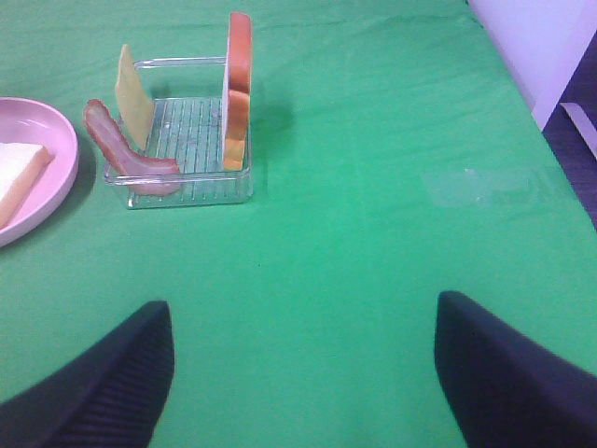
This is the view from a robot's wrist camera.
Would moving the gripper leftward in the image take it from the bacon strip at pixel (127, 162) toward the cheese slice at pixel (23, 161)? yes
Which of the cheese slice at pixel (23, 161) or the bacon strip at pixel (127, 162) would a right-to-left scan of the image pass over second? the cheese slice
